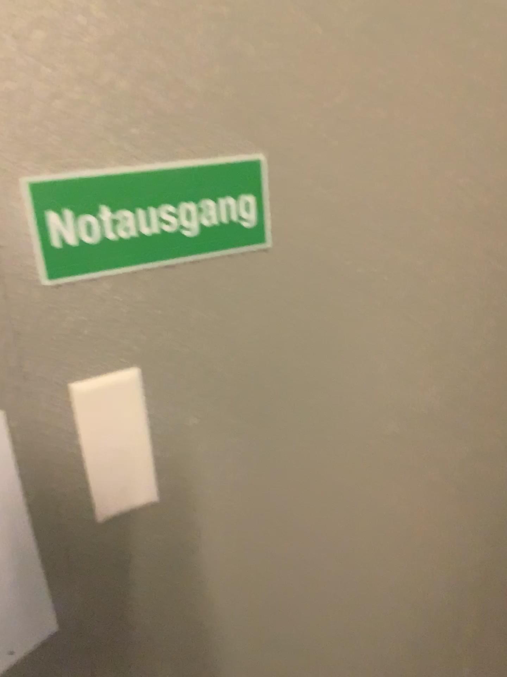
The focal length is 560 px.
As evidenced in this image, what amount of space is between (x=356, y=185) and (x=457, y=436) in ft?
1.64

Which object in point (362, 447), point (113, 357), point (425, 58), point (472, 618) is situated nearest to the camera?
point (113, 357)

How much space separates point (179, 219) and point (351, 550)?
0.67m

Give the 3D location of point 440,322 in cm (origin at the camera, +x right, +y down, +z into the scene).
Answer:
(31, -1, 91)

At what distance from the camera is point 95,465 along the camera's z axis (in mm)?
735

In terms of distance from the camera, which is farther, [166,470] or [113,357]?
[166,470]

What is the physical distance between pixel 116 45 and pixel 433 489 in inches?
34.6

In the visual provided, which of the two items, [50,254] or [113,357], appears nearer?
[50,254]

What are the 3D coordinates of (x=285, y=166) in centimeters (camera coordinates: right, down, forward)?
(4, -22, 74)

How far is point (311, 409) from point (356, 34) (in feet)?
1.75

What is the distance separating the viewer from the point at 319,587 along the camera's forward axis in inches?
39.0

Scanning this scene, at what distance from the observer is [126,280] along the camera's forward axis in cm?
69

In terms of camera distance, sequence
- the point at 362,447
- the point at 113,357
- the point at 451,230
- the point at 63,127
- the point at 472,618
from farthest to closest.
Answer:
1. the point at 472,618
2. the point at 362,447
3. the point at 451,230
4. the point at 113,357
5. the point at 63,127

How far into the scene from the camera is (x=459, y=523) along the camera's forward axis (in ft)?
3.50

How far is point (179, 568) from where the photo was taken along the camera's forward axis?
0.84 m

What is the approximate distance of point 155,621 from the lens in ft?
2.79

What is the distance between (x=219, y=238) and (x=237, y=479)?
14.5 inches

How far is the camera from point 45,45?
579 millimetres

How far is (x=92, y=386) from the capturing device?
70cm

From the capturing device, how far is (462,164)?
32.9 inches

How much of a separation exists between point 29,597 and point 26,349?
0.33m

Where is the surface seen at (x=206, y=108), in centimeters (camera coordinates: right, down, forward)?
(-6, -27, 68)

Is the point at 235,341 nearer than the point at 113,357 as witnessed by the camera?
No
